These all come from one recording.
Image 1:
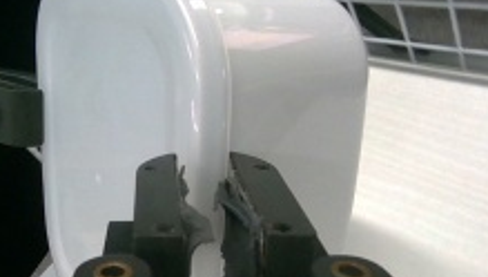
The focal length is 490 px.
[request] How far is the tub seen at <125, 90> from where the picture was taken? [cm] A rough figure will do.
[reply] I'd estimate 16 cm.
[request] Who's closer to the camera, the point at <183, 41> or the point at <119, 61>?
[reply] The point at <183, 41> is closer to the camera.
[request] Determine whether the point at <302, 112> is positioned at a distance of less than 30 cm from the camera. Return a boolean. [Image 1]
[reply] True
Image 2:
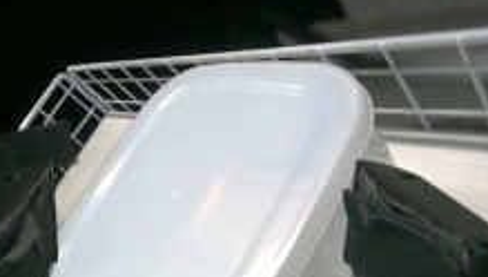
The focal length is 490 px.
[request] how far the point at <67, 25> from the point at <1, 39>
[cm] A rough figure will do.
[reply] I'd say 18 cm.
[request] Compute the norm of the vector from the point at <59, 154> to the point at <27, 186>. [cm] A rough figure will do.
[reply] ~17 cm
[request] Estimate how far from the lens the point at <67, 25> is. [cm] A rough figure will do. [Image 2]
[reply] The camera is 126 cm from the point at <67, 25>.
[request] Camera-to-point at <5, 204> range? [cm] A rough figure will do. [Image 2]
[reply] I'd estimate 8 cm.
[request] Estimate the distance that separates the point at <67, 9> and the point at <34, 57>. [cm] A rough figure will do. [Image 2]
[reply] That's roughly 16 cm.
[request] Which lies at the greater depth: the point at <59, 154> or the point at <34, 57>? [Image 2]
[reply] The point at <34, 57> is deeper.
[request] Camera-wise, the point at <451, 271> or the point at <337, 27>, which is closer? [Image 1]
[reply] Closer: the point at <337, 27>
